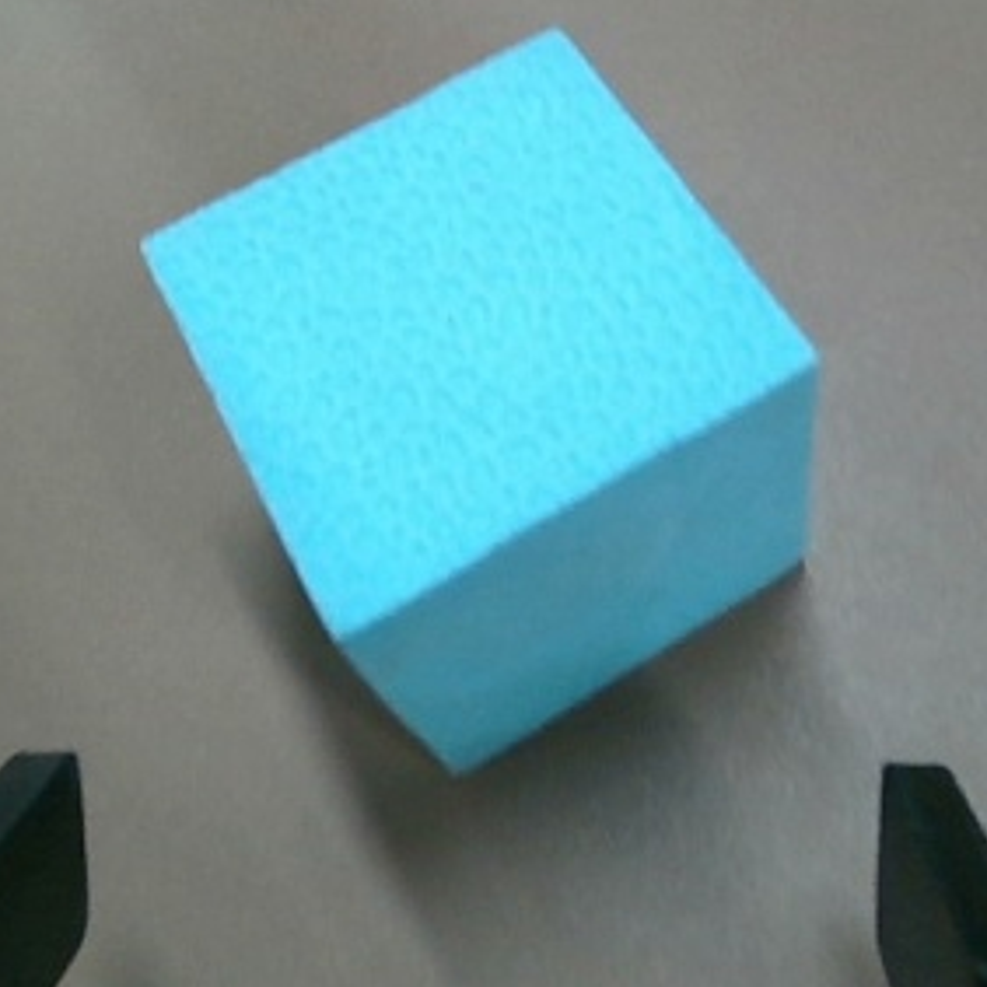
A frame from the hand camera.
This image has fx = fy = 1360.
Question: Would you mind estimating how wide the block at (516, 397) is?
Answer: Approximately 58 millimetres

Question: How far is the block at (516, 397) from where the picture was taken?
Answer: Approximately 147 millimetres

